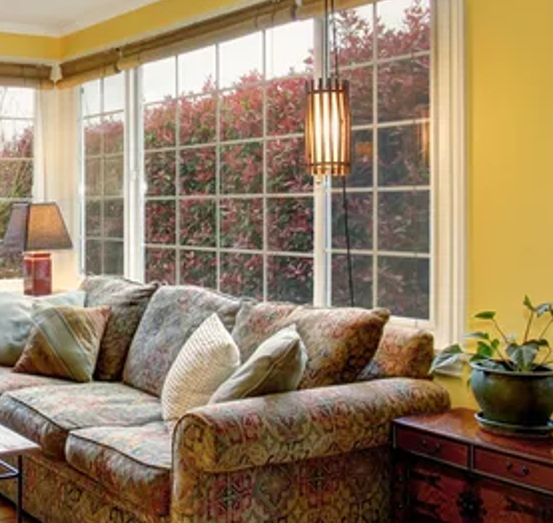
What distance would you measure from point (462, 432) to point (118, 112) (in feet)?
10.9

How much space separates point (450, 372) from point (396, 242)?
0.56 m

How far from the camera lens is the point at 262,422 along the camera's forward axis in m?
2.91

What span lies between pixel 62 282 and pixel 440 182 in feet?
10.6

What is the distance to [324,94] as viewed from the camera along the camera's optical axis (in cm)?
343

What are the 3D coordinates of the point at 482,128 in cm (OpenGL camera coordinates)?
(69, 45, -334)

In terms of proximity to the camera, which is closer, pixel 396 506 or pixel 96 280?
pixel 396 506

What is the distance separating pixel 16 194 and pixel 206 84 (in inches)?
72.2

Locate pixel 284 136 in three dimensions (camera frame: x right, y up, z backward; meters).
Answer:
(0.03, 0.55, -4.28)

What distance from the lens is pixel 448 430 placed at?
2.99m

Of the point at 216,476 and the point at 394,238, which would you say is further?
the point at 394,238

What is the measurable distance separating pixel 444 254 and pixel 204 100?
181 cm

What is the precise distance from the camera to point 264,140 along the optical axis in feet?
14.4

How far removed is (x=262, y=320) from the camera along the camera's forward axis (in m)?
3.80

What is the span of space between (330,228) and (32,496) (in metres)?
1.60

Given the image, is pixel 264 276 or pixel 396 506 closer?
pixel 396 506

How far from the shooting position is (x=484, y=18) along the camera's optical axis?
332 cm

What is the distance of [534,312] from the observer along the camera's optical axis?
3.16 m

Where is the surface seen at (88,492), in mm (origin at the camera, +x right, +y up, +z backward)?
(-658, -805, -3424)

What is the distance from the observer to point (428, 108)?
3566 mm

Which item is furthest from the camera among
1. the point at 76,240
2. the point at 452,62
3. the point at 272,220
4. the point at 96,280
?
the point at 76,240

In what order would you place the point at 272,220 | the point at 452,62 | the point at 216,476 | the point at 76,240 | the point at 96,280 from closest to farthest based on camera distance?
the point at 216,476
the point at 452,62
the point at 272,220
the point at 96,280
the point at 76,240

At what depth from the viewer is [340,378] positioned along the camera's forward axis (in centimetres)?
335
